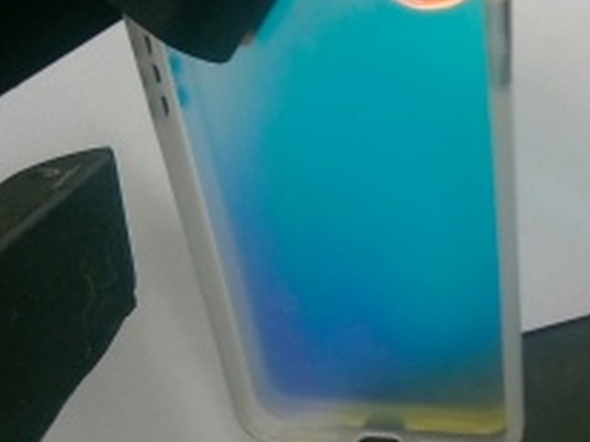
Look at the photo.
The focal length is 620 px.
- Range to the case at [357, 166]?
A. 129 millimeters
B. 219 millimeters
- A. 129 millimeters
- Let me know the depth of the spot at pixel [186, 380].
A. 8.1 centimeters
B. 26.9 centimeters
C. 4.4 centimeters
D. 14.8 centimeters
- B. 26.9 centimeters
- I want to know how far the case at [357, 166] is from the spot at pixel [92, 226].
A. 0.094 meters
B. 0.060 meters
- B. 0.060 meters
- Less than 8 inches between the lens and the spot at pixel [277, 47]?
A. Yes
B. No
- A. Yes
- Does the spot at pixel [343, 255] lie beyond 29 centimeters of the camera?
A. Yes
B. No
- B. No
